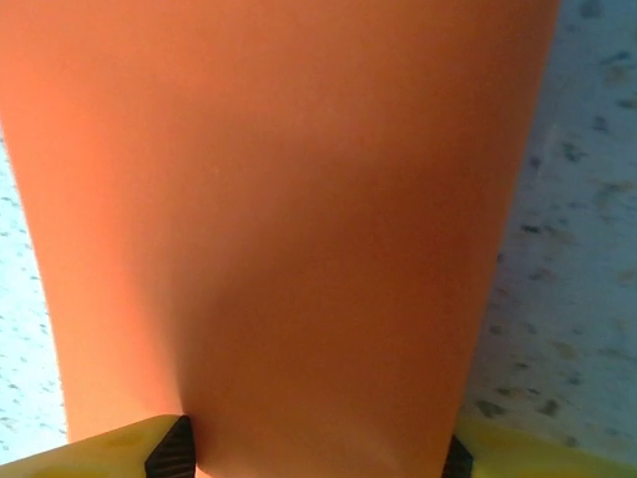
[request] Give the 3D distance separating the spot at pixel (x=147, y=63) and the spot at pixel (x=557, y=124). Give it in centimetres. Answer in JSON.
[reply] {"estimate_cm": 6.0}
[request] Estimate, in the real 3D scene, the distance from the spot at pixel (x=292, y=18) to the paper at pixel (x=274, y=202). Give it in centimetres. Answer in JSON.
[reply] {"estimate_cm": 2.5}
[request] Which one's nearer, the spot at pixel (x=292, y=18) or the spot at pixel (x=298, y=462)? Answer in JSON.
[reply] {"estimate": "spot at pixel (x=292, y=18)"}
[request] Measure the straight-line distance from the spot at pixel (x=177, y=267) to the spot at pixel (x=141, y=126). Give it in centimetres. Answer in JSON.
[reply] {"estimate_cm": 2.4}
